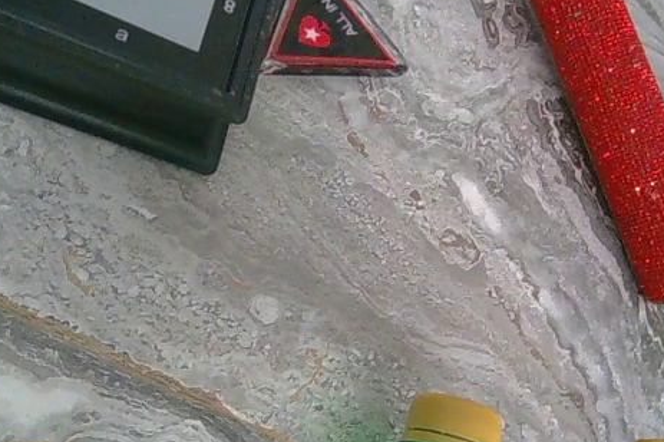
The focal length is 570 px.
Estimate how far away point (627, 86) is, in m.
0.269
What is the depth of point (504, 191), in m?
0.265
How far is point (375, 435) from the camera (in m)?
0.206
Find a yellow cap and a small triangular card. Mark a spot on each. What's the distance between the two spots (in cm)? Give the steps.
Yellow cap: at (451, 428), depth ≈ 17.1 cm
Small triangular card: at (326, 30), depth ≈ 23.4 cm
Difference in the image plane ≈ 15.2 cm
Depth difference = 23.4 − 17.1 = 6.3 cm
Distance = √(difference in the image plane² + depth difference²) = √(15.2² + 6.3²) = 16.5 cm
